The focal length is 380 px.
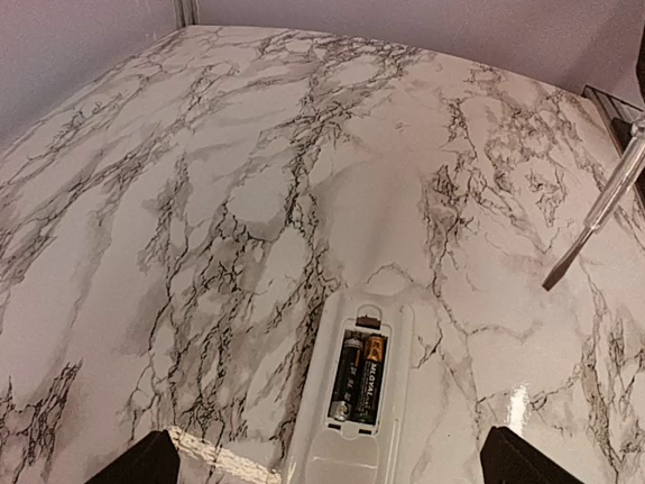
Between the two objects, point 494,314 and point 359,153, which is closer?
point 494,314

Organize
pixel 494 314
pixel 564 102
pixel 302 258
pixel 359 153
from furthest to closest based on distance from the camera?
pixel 564 102
pixel 359 153
pixel 302 258
pixel 494 314

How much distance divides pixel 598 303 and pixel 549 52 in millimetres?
448

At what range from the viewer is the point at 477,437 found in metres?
0.162

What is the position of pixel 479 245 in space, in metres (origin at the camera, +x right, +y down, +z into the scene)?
(0.109, 0.002, 0.247)

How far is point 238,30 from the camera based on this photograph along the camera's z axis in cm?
55.2

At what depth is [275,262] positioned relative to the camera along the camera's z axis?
0.772 feet

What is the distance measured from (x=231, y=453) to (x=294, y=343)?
0.068m

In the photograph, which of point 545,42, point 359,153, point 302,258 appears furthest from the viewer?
point 545,42

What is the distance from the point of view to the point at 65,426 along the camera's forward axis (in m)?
0.158

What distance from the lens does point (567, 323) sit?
204mm

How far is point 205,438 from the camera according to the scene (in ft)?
0.532

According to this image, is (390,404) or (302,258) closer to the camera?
(390,404)

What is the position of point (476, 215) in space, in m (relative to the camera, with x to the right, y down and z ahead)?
(0.115, -0.021, 0.267)

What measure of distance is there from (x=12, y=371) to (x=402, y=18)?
63.6 centimetres

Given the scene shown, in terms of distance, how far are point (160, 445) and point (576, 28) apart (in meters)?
0.661

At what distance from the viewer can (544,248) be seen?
0.807 ft

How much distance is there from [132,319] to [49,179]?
208 mm

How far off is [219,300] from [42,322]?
0.127 m

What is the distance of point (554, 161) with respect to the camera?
32.3 cm

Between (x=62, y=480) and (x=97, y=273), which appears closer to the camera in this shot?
(x=62, y=480)

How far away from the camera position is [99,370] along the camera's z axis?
7.17 inches

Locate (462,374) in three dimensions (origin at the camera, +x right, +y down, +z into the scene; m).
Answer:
(0.076, 0.071, 0.186)
